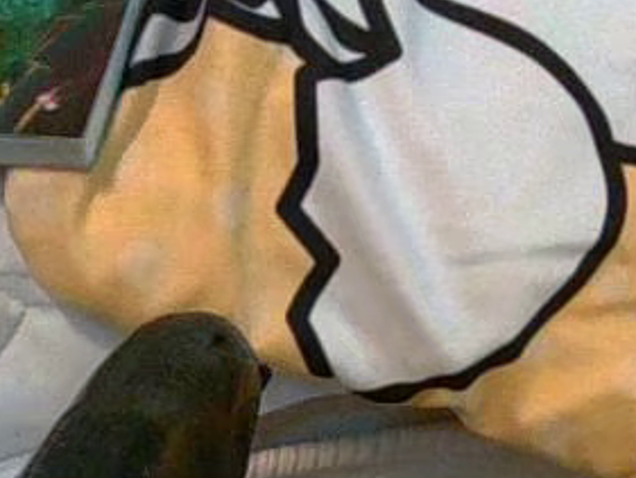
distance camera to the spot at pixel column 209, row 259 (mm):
238
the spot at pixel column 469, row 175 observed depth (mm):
240
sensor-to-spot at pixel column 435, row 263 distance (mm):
235
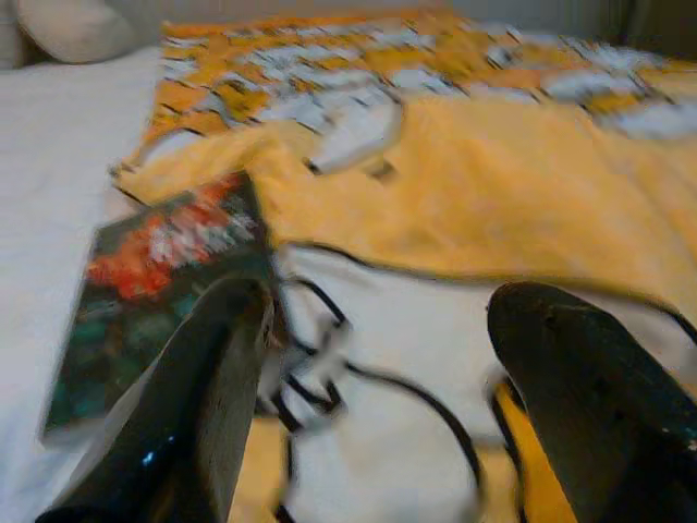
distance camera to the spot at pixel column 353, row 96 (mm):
610
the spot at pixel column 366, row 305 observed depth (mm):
260
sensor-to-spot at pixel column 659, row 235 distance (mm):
214
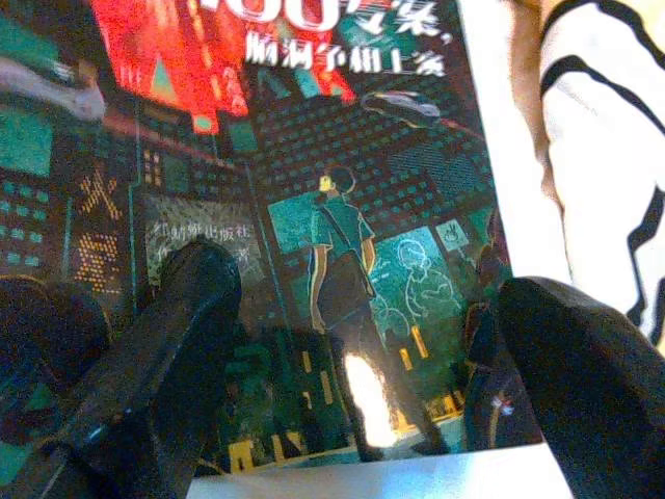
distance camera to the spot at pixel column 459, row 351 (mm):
107
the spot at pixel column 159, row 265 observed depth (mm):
99
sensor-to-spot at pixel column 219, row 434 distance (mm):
93
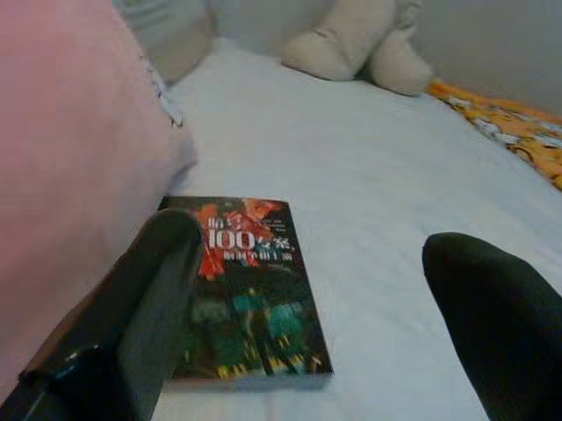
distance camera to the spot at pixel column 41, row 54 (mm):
181
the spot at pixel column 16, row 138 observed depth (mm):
153
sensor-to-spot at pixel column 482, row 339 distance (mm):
76
